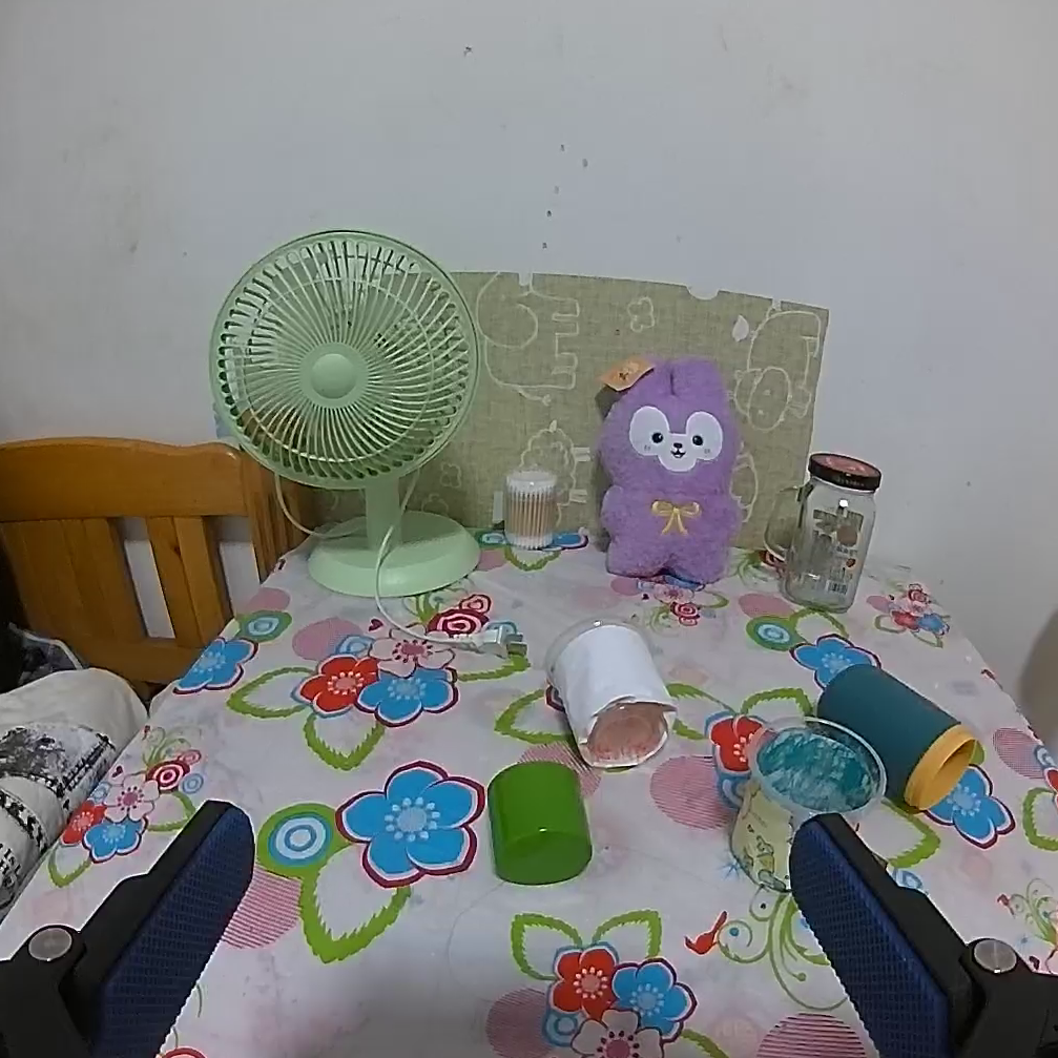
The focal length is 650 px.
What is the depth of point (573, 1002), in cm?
26.3
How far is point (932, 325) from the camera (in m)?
0.556
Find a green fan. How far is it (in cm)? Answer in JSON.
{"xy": [344, 347], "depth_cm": 44.0}
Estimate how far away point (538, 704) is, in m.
0.460
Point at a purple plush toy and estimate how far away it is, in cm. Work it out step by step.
Pixel: (670, 513)
Edge pixels: (609, 474), (732, 469)
Span in pixels = √((732 - 609)² + (474 - 469)²) = 123 px
Actual span ≈ 12.2 cm
Distance = focal length · actual span / span in pixels = 650 · 12.2 / 123 = 64.5 cm
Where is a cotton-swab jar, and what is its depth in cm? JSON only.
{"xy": [531, 490], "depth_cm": 66.3}
